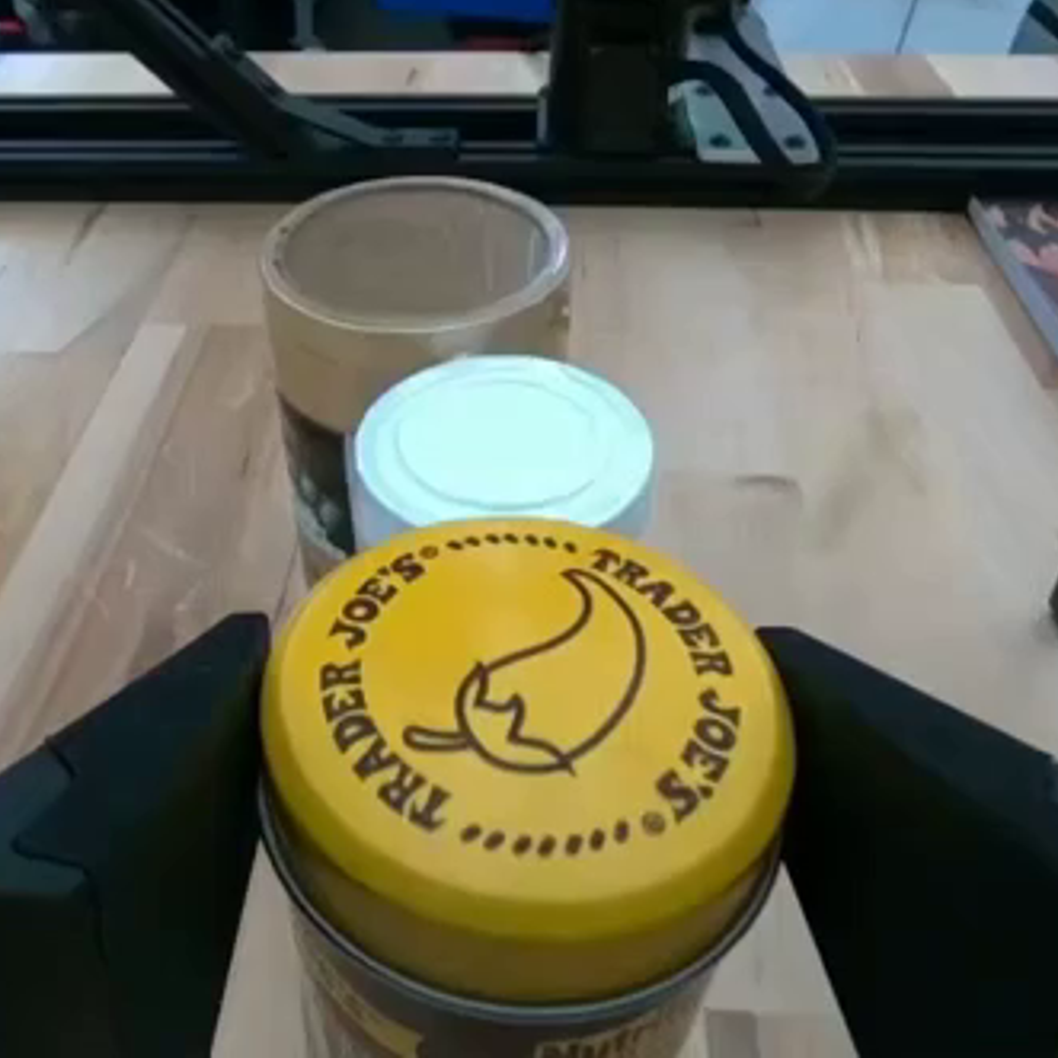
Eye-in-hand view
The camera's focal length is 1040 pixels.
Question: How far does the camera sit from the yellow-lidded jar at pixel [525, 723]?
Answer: Roughly 8.8 centimetres

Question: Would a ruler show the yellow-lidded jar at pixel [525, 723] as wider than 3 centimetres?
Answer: Yep

